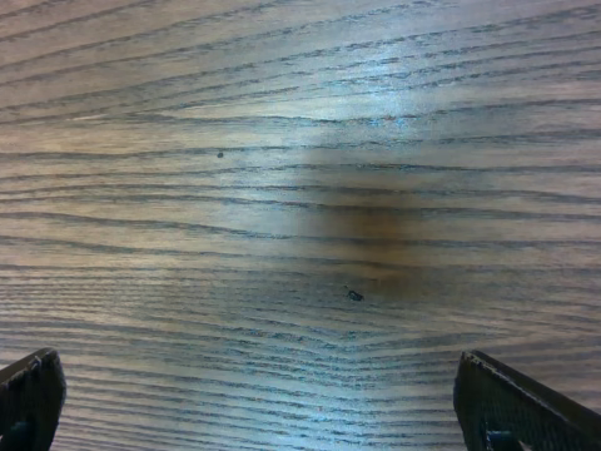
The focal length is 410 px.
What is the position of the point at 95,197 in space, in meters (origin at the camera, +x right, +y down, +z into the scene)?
(-0.071, -0.010, 0.134)

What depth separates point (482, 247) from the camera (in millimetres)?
124

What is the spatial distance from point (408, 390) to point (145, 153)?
0.114m

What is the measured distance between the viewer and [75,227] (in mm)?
136

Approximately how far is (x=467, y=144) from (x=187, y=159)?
0.278 ft

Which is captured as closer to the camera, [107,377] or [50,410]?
[50,410]

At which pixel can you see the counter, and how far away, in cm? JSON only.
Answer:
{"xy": [386, 138], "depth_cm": 12.3}

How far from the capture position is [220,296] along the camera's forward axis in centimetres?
13.4

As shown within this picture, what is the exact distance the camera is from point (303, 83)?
0.404 ft

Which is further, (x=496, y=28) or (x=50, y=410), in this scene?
(x=496, y=28)

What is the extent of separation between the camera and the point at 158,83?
12.7 centimetres

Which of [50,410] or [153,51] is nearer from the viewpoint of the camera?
[50,410]

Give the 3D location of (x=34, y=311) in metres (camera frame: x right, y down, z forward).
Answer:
(-0.100, 0.032, 0.143)

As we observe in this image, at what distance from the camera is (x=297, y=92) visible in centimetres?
12.4

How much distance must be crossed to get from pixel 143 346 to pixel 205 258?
41mm

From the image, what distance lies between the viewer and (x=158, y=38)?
12.6cm

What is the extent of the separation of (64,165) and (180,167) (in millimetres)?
44

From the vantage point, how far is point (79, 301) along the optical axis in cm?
14.0
